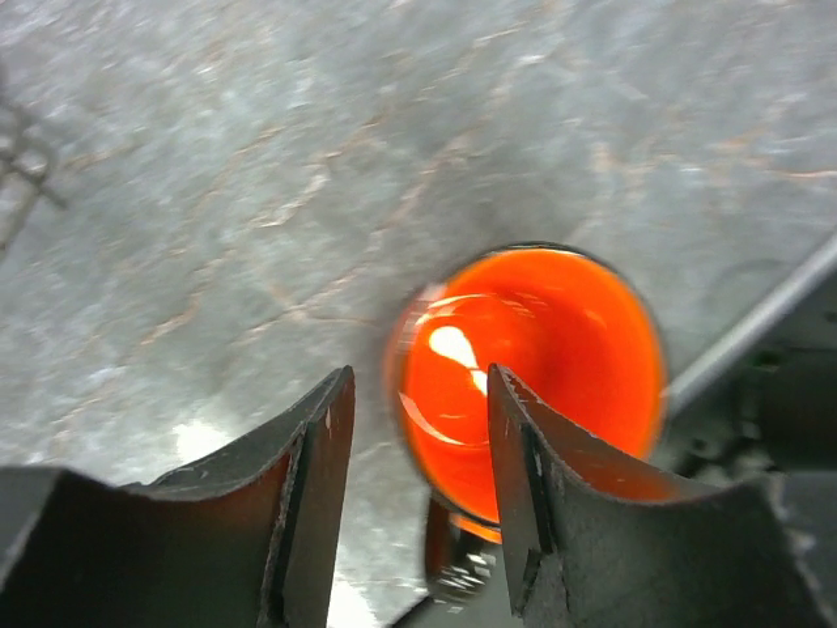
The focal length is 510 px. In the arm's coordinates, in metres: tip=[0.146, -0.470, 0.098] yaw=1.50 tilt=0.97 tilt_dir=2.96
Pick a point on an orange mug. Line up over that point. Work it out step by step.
Orange mug: at (563, 353)
Where the gripper would land: (393, 371)
Offset right in the image ≈ 0.058 m
Offset up in the image ≈ 0.007 m
Image right, in the arm's axes = (cos(yaw), sin(yaw)) = (cos(1.50), sin(1.50)) = (0.071, 0.997)
Image up, in the arm's axes = (-sin(yaw), cos(yaw)) = (-0.997, 0.071)
Move = offset right × image right + offset up × image up = 0.058 × (0.071, 0.997) + 0.007 × (-0.997, 0.071) = (-0.003, 0.058) m
Target = tip + move = (0.146, -0.470) + (-0.003, 0.058) = (0.143, -0.412) m
Length of the move = √((-0.003)² + 0.058²) = 0.058 m
Lined up before the move (within 0.02 m)? 0.058 ≥ 0.02, so no
